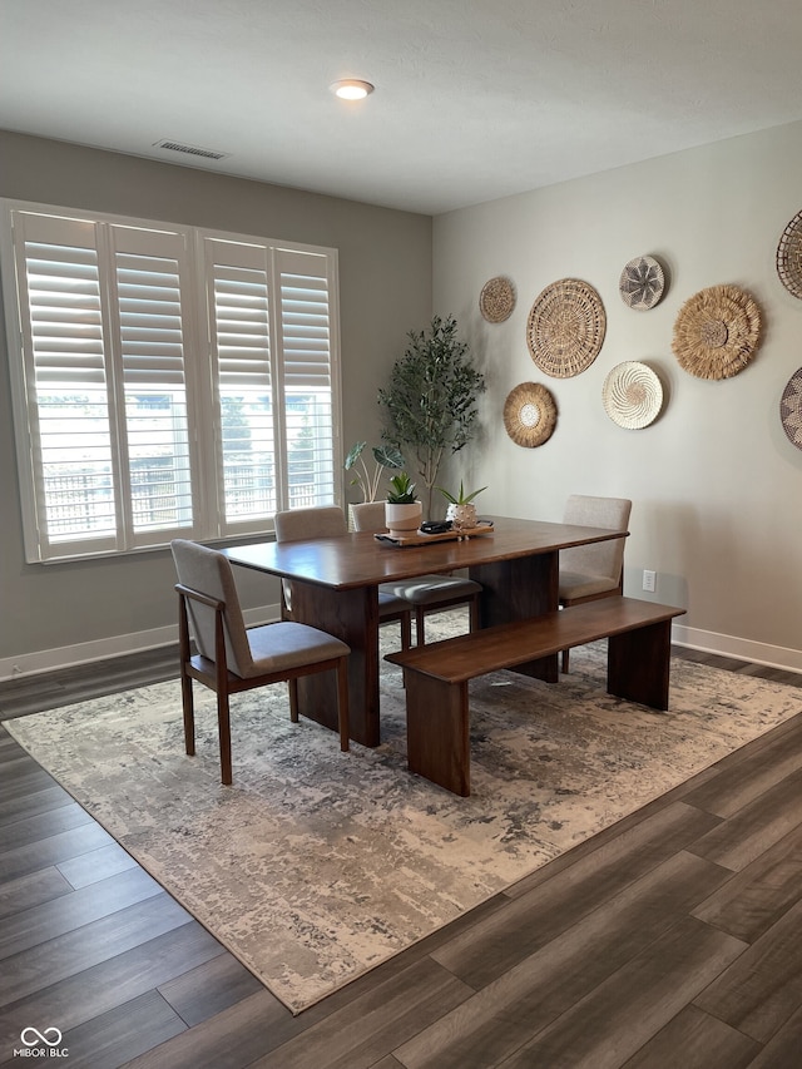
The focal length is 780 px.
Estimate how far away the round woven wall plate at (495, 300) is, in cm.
545.3
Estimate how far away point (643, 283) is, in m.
4.590
